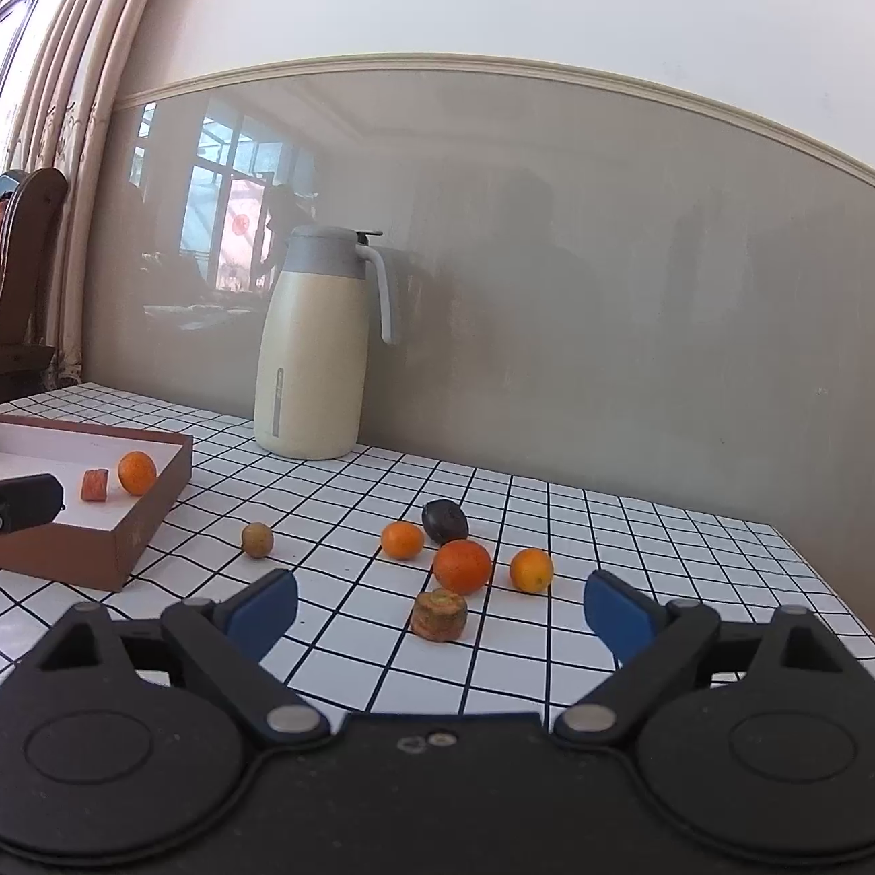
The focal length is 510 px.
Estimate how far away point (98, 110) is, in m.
0.591
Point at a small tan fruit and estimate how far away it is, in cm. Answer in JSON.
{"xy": [255, 536], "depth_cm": 35.4}
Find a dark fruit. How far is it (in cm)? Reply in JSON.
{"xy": [442, 517], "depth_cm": 42.7}
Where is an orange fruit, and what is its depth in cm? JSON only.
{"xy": [461, 566], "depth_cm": 35.0}
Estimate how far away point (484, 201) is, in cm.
59.0
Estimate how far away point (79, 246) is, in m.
0.685
